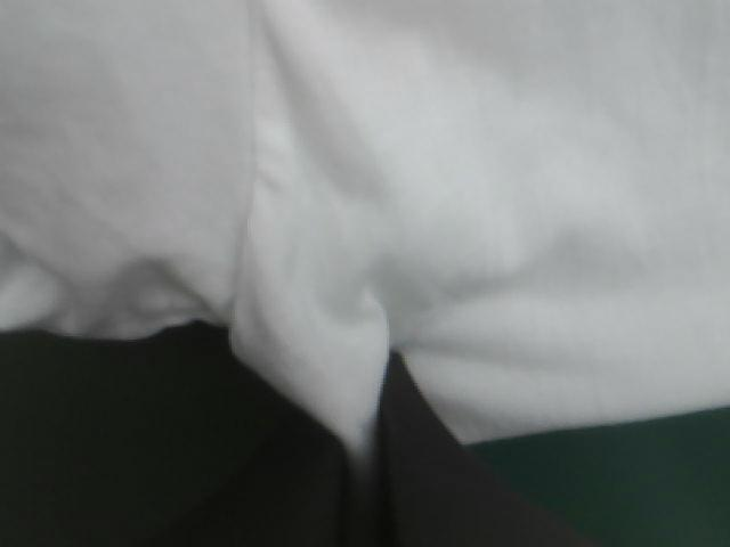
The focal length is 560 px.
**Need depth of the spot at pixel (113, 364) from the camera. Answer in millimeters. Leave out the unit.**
102

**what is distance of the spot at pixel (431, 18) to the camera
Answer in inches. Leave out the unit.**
3.3

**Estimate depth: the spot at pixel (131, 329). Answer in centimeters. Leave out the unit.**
9.8

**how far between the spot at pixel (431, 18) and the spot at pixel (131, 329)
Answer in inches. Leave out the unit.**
2.8

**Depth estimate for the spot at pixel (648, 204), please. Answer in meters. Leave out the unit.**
0.101

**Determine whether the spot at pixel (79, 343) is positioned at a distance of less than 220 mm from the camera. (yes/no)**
Yes.

